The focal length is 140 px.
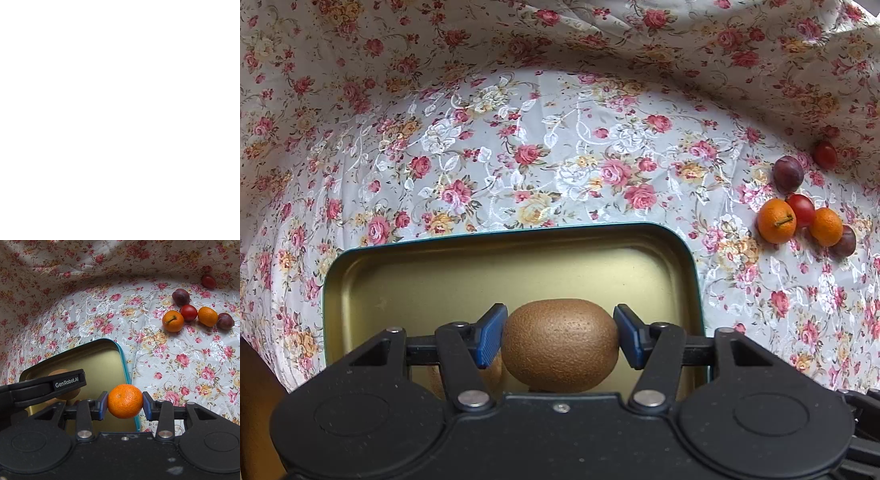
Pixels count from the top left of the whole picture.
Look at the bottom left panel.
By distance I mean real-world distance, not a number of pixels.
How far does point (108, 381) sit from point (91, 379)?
1.62 inches

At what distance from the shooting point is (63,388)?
11.9cm

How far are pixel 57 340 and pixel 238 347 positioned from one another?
1.448 feet

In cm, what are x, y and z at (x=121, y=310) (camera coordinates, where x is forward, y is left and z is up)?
(30.6, -0.3, 11.4)

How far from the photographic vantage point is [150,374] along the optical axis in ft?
0.838

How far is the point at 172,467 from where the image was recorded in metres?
0.036

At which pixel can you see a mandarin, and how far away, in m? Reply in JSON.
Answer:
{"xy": [125, 401], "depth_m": 0.115}

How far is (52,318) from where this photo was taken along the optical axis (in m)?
0.377

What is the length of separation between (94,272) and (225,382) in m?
0.398

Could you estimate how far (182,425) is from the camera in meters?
0.215

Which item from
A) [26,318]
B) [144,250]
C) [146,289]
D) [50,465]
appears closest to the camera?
[50,465]

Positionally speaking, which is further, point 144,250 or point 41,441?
point 144,250

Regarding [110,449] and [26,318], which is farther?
[26,318]

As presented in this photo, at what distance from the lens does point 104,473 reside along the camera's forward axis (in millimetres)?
36

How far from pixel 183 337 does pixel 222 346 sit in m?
0.089

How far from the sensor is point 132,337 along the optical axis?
28.3 centimetres

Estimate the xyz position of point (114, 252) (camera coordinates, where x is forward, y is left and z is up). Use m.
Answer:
(0.244, 0.016, 0.246)

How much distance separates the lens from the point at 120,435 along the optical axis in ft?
0.188

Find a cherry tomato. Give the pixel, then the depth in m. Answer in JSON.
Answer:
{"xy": [188, 312], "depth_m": 0.235}

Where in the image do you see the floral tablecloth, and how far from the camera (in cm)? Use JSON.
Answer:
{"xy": [205, 373], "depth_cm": 22.3}
